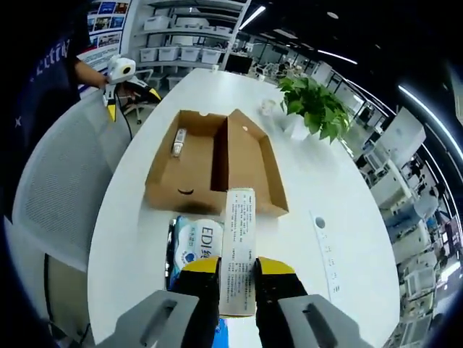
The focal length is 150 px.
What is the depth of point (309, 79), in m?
0.44
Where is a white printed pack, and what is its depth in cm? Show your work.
Pixel: (239, 246)
Endpoints: (221, 252), (255, 252)
Size in pixels = 255 - 221 = 34 px
Real size: about 2.6 cm
Depth = focal length * real size / size in pixels = 150 * 2.6 / 34 = 11.5 cm
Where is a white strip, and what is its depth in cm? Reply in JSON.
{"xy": [322, 246], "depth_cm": 36.0}
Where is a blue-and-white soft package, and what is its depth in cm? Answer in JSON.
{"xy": [192, 246], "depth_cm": 21.3}
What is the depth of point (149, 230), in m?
0.27
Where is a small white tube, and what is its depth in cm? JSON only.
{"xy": [177, 143], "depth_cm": 39.0}
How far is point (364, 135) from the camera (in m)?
3.84
